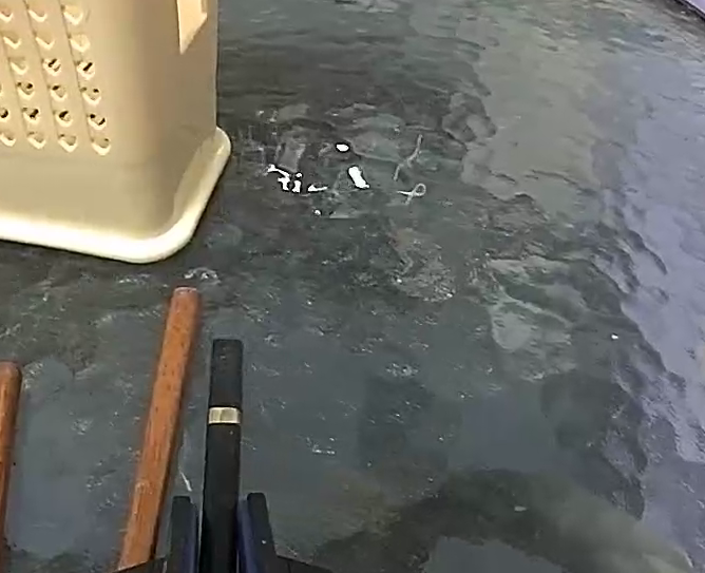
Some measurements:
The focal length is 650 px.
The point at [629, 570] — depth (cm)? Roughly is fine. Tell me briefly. Estimated at 13 centimetres.
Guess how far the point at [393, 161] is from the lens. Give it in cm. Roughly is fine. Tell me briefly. Depth: 22 centimetres.
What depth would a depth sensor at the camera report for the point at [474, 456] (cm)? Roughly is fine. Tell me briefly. Approximately 15 centimetres.
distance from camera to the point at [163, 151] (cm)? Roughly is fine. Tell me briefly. 16 centimetres, roughly.
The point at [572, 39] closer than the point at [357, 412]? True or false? false
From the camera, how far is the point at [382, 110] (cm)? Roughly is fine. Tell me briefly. Roughly 24 centimetres.
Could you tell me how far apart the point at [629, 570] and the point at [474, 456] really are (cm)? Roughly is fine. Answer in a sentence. That's roughly 5 centimetres.
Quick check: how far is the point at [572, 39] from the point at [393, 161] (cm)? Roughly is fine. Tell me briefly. Approximately 17 centimetres.
